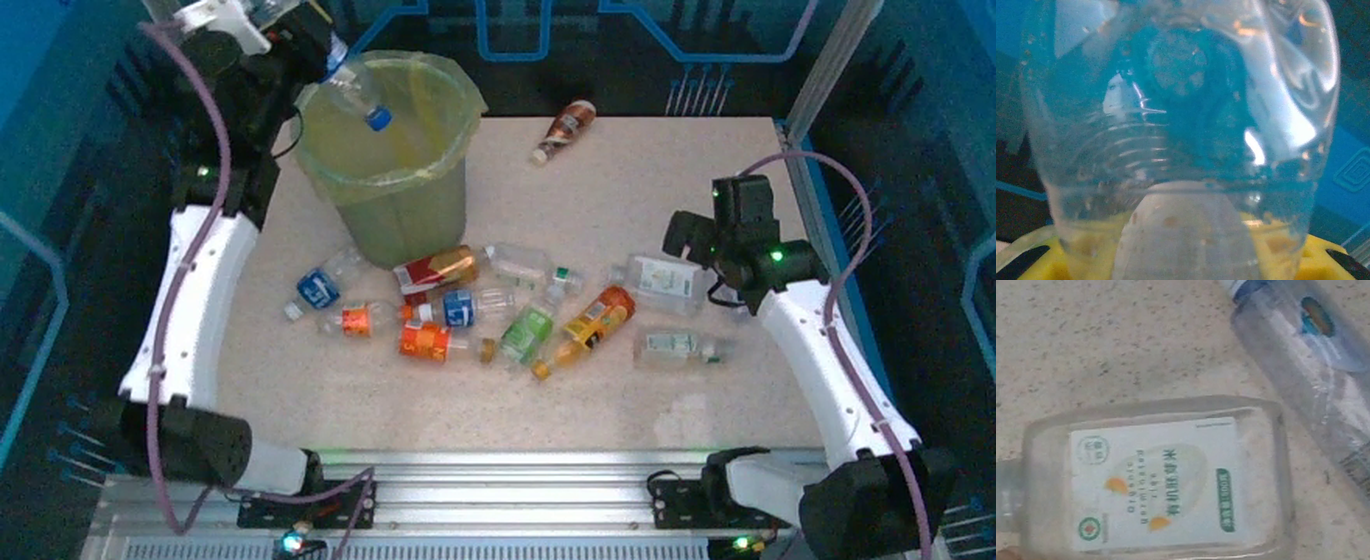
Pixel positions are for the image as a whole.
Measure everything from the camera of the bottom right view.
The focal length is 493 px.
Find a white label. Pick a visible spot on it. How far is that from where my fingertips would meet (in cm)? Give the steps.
Where the fingertips would meet: pixel (1201, 545), depth ≈ 9.3 cm
White label: pixel (1148, 483), depth ≈ 24.6 cm
Ahead = object depth - fingertip depth = 24.6 - 9.3 = 15.3 cm
Right of the fingertips ≈ -2.4 cm
Down from the fingertips ≈ 2.6 cm
Distance = sqrt(ahead^2 + right^2 + down^2) = sqrt(15.3^2 + (-2.4)^2 + 2.6^2) = 15.7 cm
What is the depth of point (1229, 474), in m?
0.242
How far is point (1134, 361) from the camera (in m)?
0.319
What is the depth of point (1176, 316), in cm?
32.4
